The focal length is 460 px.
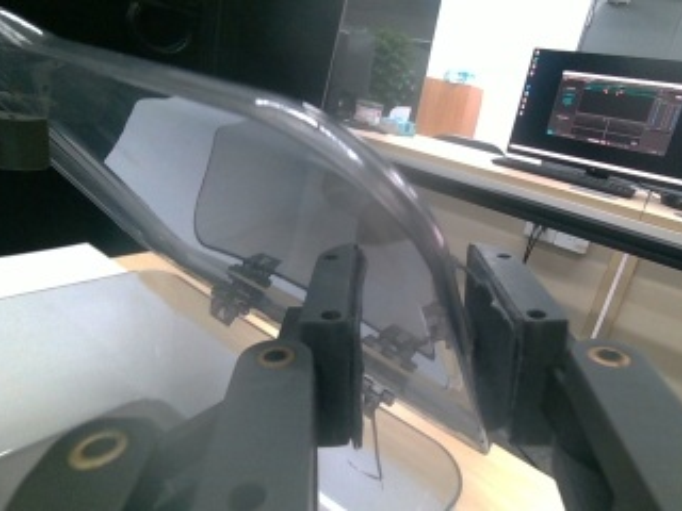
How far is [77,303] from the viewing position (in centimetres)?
27.6

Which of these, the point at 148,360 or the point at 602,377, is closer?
the point at 602,377

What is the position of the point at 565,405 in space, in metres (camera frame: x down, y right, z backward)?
(0.022, 0.032, -0.064)

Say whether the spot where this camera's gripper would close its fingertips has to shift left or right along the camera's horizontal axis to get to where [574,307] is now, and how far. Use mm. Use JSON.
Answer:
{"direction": "right", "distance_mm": 628}

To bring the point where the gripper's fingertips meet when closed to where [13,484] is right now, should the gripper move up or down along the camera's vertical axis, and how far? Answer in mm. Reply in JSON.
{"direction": "down", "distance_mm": 116}

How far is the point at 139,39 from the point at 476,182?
1.019 meters

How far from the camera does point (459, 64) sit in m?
4.147

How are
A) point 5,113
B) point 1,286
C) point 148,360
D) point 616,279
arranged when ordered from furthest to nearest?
point 616,279
point 1,286
point 148,360
point 5,113

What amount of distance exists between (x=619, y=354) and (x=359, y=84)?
2.263m

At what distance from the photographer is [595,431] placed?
0.054 metres

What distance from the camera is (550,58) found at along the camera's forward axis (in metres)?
1.469

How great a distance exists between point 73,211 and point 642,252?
141.2cm

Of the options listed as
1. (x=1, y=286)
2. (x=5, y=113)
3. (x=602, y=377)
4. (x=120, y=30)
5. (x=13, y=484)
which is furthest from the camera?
(x=120, y=30)

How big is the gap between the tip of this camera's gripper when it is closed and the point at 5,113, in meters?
0.189

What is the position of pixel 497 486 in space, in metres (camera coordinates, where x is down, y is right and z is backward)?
(0.168, 0.114, -0.327)

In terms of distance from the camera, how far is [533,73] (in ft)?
4.951

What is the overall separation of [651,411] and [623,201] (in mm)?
1358

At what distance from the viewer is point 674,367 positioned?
3.703ft

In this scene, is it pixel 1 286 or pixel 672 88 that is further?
pixel 672 88

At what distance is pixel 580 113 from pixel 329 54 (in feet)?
2.744

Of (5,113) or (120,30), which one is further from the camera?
(120,30)

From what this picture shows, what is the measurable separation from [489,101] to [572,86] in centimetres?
278.1

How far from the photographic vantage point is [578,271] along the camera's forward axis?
3.960ft

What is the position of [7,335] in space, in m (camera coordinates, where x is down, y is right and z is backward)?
(0.042, -0.173, -0.251)

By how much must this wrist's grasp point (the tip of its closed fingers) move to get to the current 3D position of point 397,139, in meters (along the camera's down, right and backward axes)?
(-0.426, 0.190, -1.553)

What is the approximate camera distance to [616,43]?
3.485m

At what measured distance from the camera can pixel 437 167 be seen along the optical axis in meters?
1.159
